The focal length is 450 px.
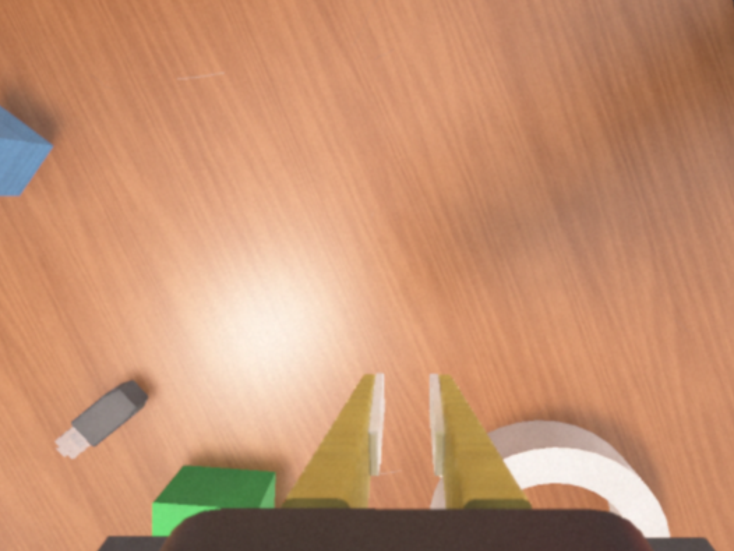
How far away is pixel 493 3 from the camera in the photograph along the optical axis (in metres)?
0.184

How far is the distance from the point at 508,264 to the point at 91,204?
194 mm

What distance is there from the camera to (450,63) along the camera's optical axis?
19.0 centimetres

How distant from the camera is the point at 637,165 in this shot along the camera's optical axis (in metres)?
0.191

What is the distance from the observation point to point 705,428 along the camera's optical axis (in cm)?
21.0

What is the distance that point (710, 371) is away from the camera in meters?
0.205

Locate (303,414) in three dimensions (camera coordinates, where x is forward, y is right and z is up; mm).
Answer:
(225, -30, -68)

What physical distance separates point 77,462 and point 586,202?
27.7cm

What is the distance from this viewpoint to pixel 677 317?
201 mm

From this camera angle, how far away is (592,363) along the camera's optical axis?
0.209 meters

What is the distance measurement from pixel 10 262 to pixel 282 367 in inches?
5.30

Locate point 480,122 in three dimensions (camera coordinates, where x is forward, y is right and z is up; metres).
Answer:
(0.193, 0.052, 0.069)

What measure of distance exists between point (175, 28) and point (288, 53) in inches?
1.96

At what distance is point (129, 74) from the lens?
20.3cm
